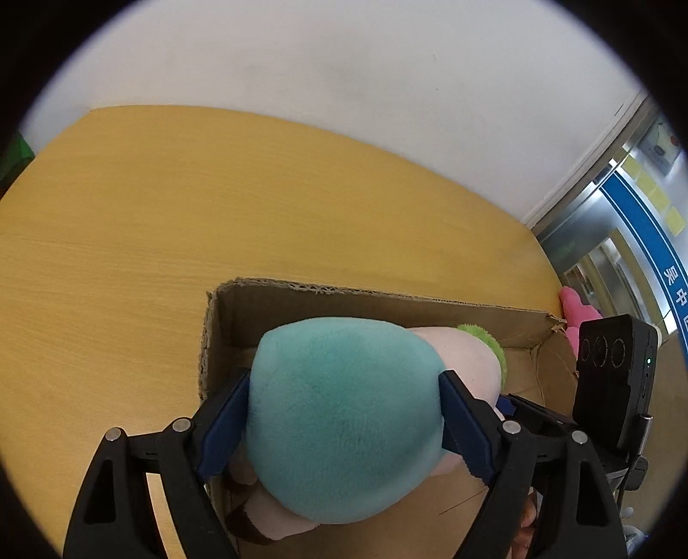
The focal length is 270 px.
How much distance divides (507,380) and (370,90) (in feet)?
1.818

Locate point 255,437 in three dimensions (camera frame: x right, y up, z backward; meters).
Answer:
(-0.038, -0.059, -0.096)

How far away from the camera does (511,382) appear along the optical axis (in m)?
0.289

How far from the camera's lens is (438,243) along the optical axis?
39.4 cm

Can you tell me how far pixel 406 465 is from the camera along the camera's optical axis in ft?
0.318

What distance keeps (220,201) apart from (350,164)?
0.254m

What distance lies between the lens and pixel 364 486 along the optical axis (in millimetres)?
91

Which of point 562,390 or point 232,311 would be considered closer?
point 232,311

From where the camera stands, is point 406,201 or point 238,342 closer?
point 238,342

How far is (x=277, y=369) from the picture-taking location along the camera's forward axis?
98 mm

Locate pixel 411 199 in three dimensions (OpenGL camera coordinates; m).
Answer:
(0.116, 0.174, -0.436)

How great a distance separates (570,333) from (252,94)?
2.608ft

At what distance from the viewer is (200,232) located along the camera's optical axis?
229 millimetres

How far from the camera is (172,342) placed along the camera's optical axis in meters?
0.169

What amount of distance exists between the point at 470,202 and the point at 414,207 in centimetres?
26.0

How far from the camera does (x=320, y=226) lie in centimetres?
30.1

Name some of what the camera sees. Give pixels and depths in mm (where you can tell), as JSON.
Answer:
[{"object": "blue door band", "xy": [664, 258]}, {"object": "open cardboard box", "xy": [387, 297]}, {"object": "plush toy", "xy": [344, 430], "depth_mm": 91}]

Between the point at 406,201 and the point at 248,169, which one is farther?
the point at 406,201
